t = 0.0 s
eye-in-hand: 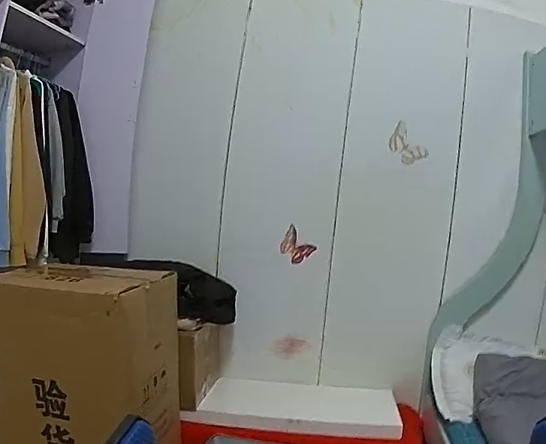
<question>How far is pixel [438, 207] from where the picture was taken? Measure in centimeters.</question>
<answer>Approx. 151 cm.</answer>
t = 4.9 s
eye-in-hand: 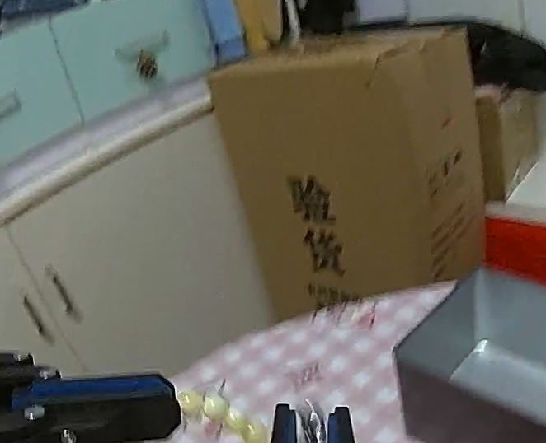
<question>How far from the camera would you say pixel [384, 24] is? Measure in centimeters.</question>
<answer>Approx. 139 cm.</answer>
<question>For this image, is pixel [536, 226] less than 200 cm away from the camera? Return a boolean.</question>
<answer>True</answer>
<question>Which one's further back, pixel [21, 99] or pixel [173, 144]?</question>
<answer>Pixel [173, 144].</answer>
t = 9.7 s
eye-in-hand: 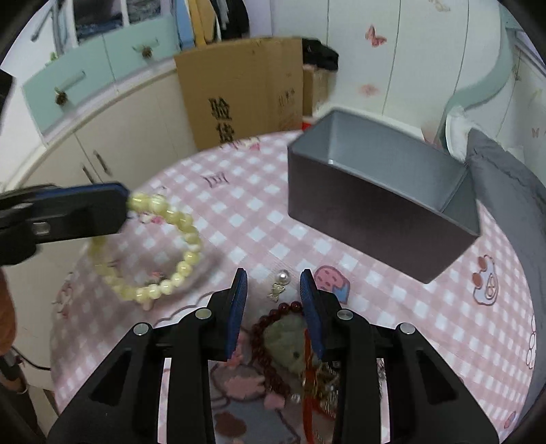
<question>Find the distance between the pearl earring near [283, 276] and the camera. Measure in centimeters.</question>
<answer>Approx. 15 cm.</answer>
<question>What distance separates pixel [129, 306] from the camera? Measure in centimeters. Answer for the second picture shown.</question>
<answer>Approx. 101 cm.</answer>
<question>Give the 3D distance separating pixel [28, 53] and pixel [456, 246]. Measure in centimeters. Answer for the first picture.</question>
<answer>Approx. 171 cm.</answer>
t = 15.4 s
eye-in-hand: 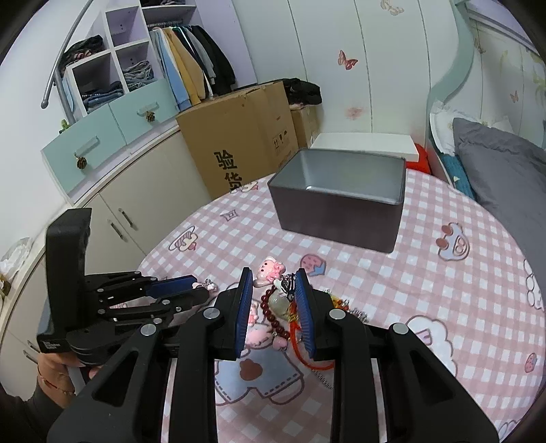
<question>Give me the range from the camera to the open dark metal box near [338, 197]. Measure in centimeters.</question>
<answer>Approx. 19 cm.</answer>
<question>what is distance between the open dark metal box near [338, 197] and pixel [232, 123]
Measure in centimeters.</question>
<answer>Approx. 71 cm.</answer>
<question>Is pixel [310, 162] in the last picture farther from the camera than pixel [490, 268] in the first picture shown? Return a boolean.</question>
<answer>False</answer>
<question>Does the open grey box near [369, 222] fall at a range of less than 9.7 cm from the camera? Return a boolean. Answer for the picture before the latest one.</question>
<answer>False</answer>
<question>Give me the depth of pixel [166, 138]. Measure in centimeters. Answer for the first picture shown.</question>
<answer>Approx. 164 cm.</answer>
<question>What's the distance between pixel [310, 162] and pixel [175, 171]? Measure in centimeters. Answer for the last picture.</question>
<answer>Approx. 86 cm.</answer>
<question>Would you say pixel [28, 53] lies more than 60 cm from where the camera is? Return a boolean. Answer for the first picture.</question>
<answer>True</answer>
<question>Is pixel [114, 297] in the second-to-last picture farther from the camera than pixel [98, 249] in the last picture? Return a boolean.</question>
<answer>False</answer>
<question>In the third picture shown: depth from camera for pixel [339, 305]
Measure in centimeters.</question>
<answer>Approx. 9 cm.</answer>
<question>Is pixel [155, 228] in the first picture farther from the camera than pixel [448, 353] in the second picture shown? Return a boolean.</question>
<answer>True</answer>
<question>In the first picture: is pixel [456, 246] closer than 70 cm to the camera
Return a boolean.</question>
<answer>False</answer>
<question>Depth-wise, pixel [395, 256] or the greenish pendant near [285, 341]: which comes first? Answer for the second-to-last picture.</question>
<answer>The greenish pendant near [285, 341].</answer>
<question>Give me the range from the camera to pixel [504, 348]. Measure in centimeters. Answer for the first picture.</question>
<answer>Approx. 143 cm.</answer>
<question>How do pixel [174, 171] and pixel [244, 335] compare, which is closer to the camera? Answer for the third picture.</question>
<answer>Pixel [244, 335].</answer>
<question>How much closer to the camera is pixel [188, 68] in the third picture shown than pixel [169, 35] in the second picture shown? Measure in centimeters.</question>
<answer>47 cm.</answer>
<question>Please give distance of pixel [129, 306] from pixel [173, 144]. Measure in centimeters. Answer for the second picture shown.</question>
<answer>Approx. 34 cm.</answer>
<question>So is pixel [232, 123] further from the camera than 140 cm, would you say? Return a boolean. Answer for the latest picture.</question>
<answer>False</answer>
